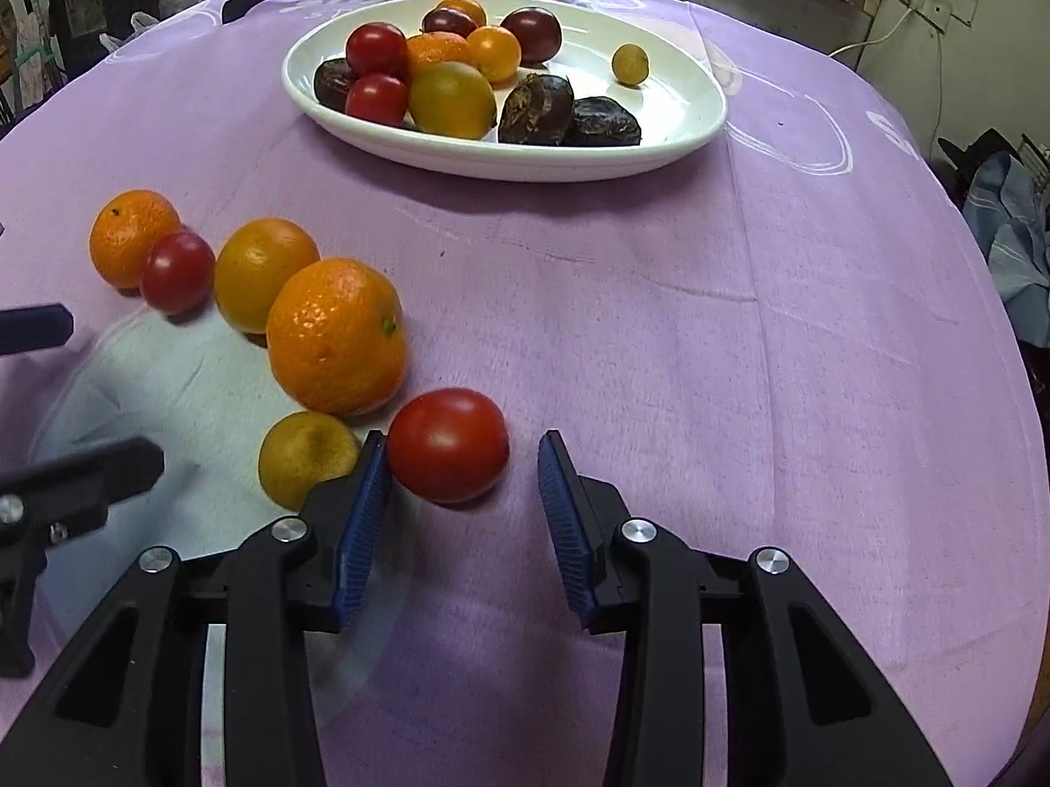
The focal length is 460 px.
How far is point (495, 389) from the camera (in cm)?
13.9
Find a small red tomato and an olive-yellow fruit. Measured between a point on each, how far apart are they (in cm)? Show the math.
Small red tomato: pixel (447, 444), depth: about 10.5 cm
Olive-yellow fruit: pixel (308, 459), depth: about 10.2 cm
Offset in the image plane: about 3.3 cm
Depth offset = 10.5 - 10.2 = 0.3 cm
Distance = sqrt(offset in the image plane^2 + depth offset^2) = sqrt(3.3^2 + 0.3^2) = 3.3 cm
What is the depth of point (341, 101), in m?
0.20
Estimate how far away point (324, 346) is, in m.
0.11
